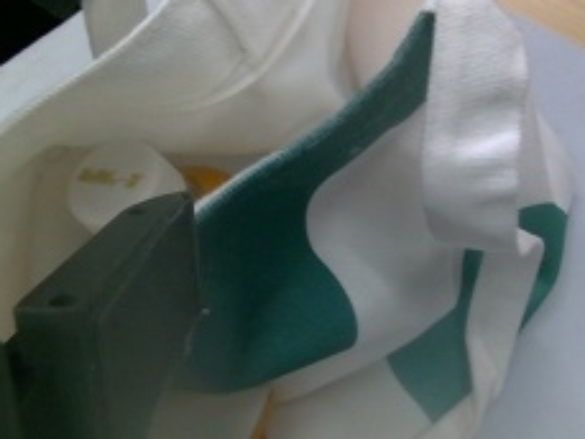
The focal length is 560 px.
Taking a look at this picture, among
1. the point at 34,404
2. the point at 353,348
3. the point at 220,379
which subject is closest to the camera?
the point at 34,404

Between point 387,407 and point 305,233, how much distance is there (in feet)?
0.405

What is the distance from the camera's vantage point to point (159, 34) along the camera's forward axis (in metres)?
0.136

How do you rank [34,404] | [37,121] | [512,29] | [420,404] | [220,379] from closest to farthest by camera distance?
[34,404], [512,29], [37,121], [220,379], [420,404]

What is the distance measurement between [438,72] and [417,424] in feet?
0.604

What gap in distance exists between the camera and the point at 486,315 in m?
0.244

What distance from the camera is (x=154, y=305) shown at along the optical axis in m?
0.080

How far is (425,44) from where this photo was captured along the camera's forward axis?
0.130 m

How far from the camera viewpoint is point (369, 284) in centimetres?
19.7

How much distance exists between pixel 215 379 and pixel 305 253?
49 mm

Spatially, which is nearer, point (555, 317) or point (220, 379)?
point (220, 379)

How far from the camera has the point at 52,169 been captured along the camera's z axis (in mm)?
171

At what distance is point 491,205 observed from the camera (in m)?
0.129

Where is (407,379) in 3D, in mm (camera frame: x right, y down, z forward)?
(55, 75, 261)

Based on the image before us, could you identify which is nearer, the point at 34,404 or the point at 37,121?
the point at 34,404

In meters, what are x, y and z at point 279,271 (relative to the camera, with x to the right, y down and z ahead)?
(-0.003, 0.017, 0.181)

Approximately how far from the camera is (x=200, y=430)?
213mm

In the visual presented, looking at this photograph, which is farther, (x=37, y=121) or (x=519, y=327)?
(x=519, y=327)

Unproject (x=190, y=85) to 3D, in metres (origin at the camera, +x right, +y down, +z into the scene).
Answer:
(-0.027, -0.036, 0.152)

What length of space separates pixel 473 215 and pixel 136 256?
0.281 ft

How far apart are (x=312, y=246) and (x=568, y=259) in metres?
0.167

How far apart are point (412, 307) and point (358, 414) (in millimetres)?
85

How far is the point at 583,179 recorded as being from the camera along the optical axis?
0.296m
